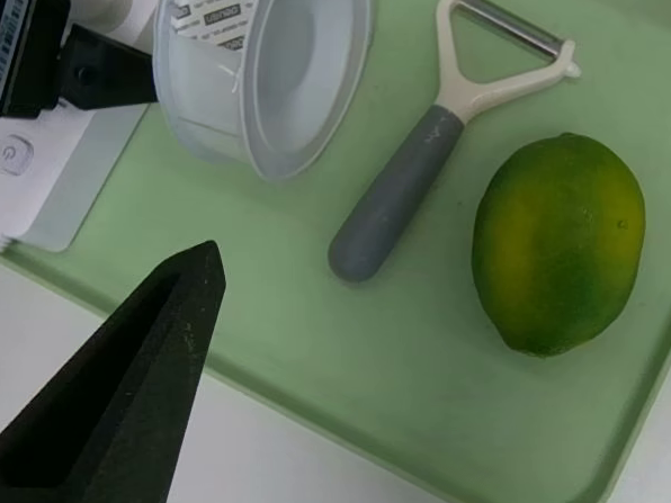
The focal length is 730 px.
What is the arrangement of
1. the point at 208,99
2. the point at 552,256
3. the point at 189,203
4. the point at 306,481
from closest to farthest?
the point at 552,256 < the point at 208,99 < the point at 306,481 < the point at 189,203

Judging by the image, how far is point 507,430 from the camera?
29.8 cm

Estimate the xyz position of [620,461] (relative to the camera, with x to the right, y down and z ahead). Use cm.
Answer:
(11.5, 8.5, 27.9)

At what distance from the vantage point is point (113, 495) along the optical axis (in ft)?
0.266

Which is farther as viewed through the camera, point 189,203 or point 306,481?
point 189,203

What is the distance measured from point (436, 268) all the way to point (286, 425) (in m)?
0.096

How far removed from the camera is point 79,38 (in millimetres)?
298

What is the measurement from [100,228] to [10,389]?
8.7 centimetres

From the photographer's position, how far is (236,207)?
13.88 inches

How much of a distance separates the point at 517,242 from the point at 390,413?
0.103 m

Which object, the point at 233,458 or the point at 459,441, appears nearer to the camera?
the point at 459,441

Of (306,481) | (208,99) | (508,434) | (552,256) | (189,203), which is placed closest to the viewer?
(552,256)

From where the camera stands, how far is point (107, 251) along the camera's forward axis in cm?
36.6

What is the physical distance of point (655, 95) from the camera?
309mm

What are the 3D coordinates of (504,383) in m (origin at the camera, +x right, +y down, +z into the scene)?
(0.072, 0.056, 0.302)

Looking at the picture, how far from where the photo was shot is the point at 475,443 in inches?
11.84

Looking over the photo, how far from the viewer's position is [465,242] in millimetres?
319

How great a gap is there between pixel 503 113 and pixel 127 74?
0.158 m

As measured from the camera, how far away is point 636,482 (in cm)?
28.2

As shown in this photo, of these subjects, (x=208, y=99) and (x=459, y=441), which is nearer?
(x=208, y=99)

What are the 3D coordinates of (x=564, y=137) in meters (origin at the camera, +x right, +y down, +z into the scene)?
(0.086, -0.043, 0.268)

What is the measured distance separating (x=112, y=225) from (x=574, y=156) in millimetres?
223

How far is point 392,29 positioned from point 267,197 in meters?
0.098
